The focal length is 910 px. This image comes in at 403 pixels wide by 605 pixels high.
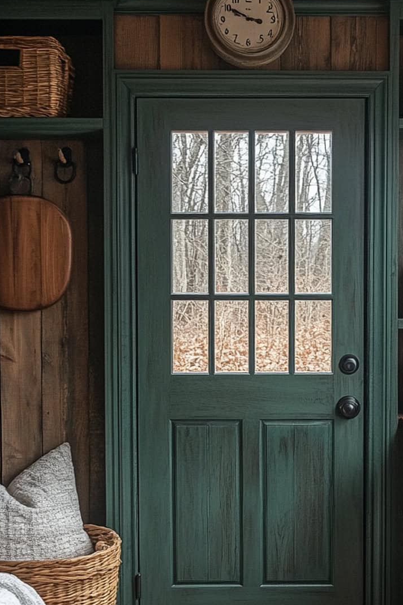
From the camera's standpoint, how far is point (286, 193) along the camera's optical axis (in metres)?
3.45

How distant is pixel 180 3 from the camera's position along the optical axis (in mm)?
3440

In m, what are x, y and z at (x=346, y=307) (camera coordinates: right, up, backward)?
(0.55, -0.02, -3.41)

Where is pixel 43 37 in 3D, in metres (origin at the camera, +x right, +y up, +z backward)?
(-0.56, 0.94, -3.33)

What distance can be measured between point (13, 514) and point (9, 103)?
4.80 feet

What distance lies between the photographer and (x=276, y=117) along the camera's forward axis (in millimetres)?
3441

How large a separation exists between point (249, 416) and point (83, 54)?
1.54 metres

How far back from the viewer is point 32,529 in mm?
3092

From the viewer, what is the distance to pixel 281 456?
3415 mm

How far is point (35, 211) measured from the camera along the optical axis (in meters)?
3.45

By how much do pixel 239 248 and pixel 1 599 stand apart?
159 cm

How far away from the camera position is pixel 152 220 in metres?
3.43

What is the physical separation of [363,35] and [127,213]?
1112 mm

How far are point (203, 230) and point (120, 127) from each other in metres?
0.48

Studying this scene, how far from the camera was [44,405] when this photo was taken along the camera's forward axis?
3.52 meters

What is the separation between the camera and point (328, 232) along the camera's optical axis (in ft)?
11.3

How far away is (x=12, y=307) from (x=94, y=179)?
59 centimetres

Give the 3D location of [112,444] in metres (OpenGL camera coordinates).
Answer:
(-0.33, -0.53, -3.39)
